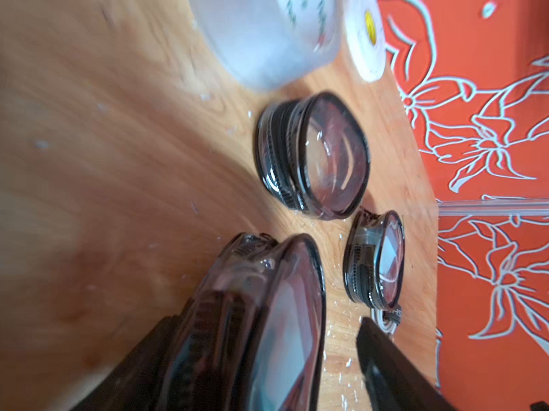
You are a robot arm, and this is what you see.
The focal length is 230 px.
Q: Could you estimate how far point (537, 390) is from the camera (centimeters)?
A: Point (537, 390) sits about 54.1 cm away.
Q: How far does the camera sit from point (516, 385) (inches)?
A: It's roughly 22.2 in from the lens.
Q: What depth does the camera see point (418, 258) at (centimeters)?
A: Around 50.1 cm.
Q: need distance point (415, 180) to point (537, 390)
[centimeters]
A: 53.4 cm
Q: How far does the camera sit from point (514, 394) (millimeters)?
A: Roughly 561 mm.
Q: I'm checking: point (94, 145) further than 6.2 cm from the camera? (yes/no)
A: Yes.
